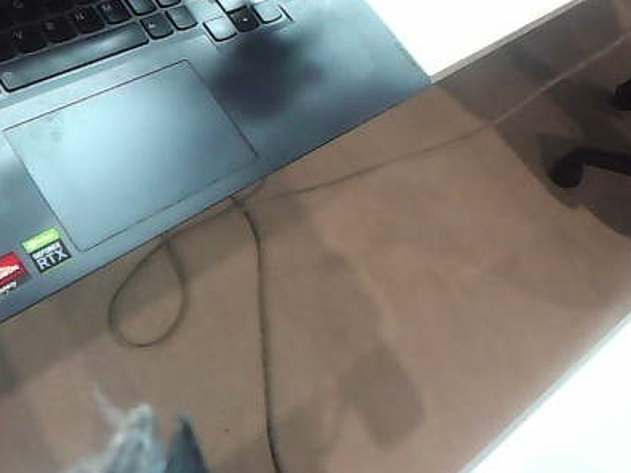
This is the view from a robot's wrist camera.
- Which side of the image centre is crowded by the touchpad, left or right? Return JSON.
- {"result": "left"}
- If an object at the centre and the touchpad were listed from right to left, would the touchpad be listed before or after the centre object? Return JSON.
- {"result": "after"}
